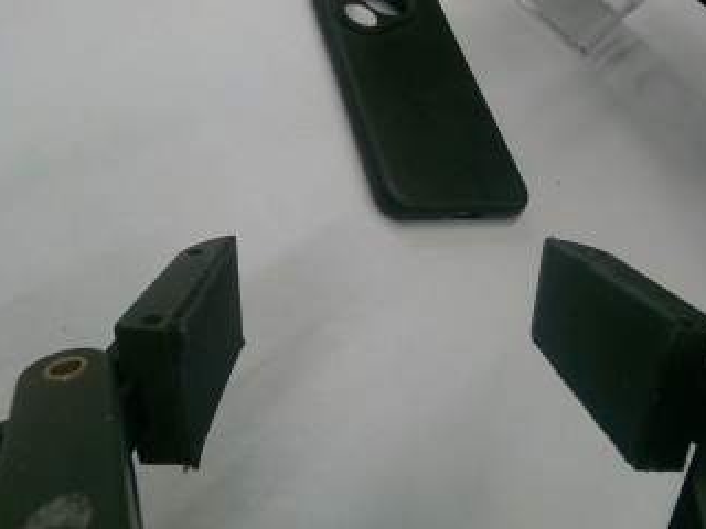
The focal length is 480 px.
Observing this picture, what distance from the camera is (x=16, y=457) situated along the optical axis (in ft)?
0.17

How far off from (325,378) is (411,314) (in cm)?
4.3

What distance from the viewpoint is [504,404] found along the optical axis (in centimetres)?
17.7

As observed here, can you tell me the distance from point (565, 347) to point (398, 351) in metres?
0.08

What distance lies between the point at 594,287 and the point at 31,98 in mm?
187

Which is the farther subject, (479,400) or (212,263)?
(479,400)

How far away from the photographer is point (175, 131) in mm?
181

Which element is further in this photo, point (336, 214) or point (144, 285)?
point (336, 214)

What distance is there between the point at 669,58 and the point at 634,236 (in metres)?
0.21

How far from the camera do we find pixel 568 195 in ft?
0.82

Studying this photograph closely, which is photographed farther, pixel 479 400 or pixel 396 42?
pixel 396 42

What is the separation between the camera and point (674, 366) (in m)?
0.07

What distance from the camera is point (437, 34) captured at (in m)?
0.26

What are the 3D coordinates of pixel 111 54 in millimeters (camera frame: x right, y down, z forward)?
(-96, -84, 187)

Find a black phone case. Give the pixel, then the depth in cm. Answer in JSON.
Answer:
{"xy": [418, 109], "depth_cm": 22.2}

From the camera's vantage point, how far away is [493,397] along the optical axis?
177mm

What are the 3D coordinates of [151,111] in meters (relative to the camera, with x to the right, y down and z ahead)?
(-0.078, -0.059, 0.181)

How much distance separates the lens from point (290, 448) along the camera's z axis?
0.14 metres
